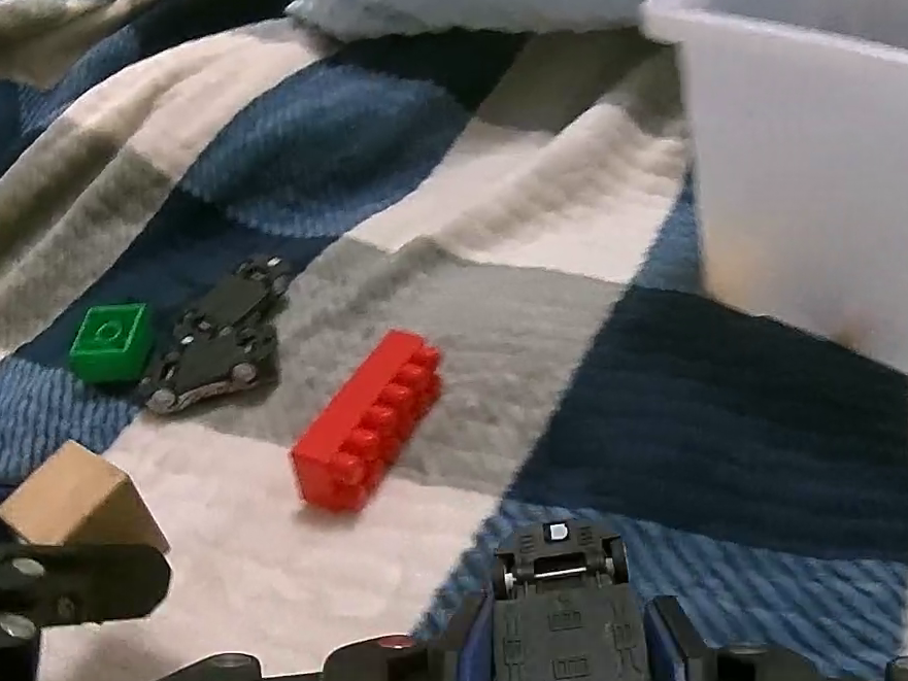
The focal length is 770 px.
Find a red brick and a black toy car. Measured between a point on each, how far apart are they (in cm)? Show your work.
Red brick: at (369, 432), depth ≈ 25.2 cm
Black toy car: at (570, 658), depth ≈ 13.1 cm
Gap across the image ≈ 7.7 cm
Depth gap = 25.2 − 13.1 = 12.1 cm
Distance = √(gap across the image² + depth gap²) = √(7.7² + 12.1²) = 14.3 cm
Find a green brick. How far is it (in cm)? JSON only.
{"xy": [111, 341], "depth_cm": 30.5}
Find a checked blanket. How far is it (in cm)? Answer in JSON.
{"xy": [426, 154], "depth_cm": 44.9}
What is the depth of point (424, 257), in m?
0.374
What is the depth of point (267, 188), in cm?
42.0
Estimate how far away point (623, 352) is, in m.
0.313
